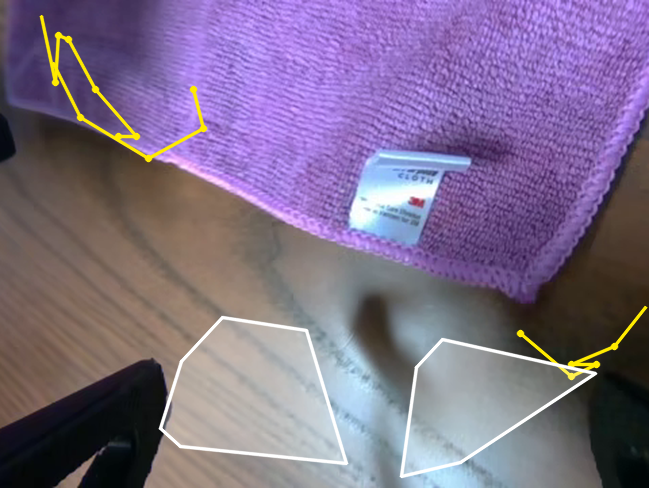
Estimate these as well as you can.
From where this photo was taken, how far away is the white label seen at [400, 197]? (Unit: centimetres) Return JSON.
{"result_cm": 11.0}
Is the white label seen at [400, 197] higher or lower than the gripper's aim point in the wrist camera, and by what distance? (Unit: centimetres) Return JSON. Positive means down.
{"down_cm": -3.6}
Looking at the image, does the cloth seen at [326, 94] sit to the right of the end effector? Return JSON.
{"result": false}
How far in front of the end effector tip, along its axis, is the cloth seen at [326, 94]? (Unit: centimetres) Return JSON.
{"result_cm": 5.9}
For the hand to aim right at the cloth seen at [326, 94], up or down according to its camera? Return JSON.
{"result": "up"}
